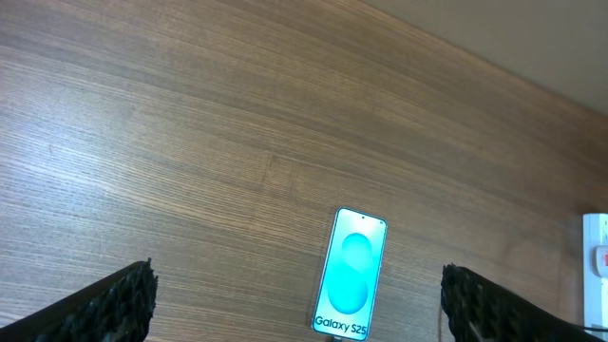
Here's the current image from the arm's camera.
**Question:** What's the range from the camera to pixel (79, 308)? Tell me briefly.
**Answer:** About 65 millimetres.

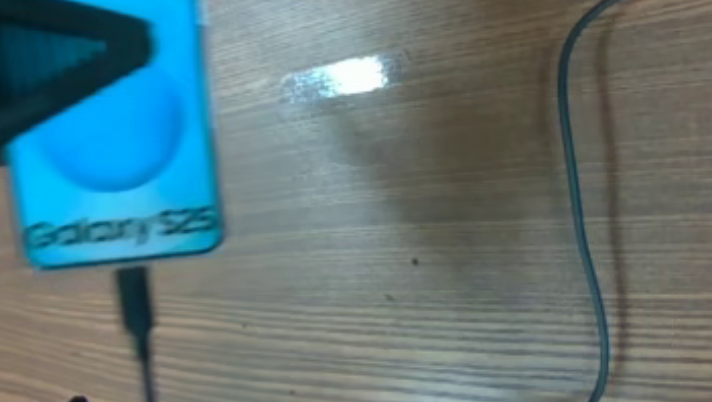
**Question:** What's the range from the camera to pixel (388, 264)? Tell me briefly.
**Answer:** About 365 millimetres.

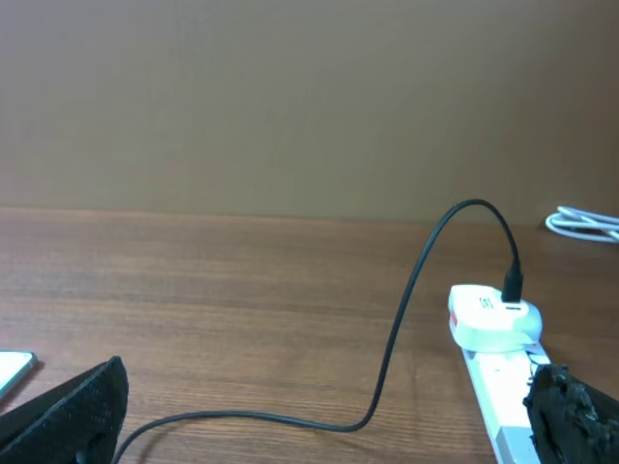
**Question:** What's the range from the camera to pixel (236, 105)? Tell me briefly.
**Answer:** About 587 millimetres.

